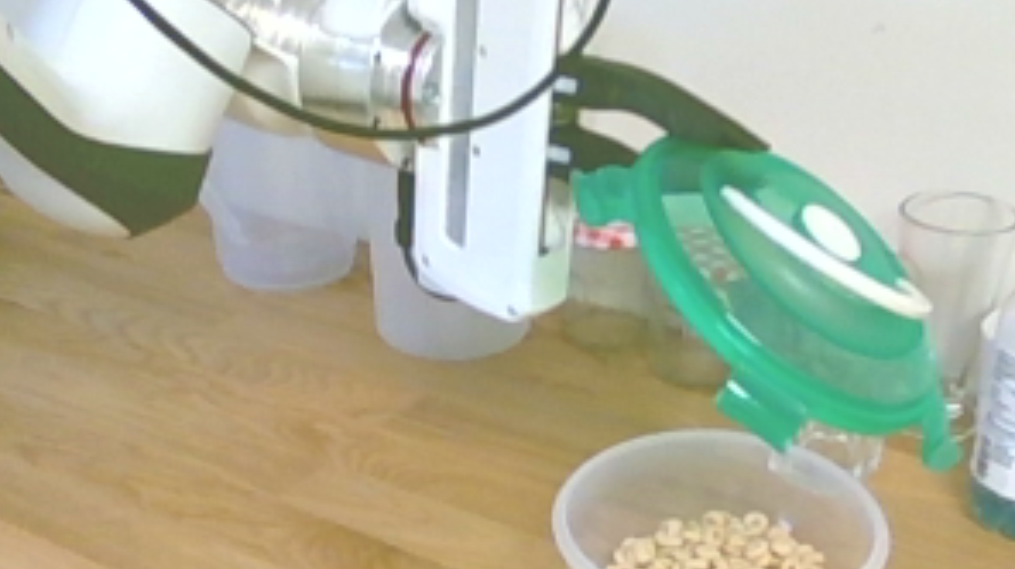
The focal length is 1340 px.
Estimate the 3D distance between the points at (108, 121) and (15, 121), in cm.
5.2
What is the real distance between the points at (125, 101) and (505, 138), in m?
0.165
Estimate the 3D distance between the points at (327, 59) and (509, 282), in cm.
13.3
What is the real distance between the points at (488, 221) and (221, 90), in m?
0.134
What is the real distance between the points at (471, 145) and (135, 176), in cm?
15.0
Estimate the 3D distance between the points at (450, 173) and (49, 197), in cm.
17.9
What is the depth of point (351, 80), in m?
0.615
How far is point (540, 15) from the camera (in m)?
0.576
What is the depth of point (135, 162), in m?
0.577
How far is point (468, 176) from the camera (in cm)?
62.6
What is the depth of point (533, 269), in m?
0.627
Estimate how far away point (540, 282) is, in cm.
63.5
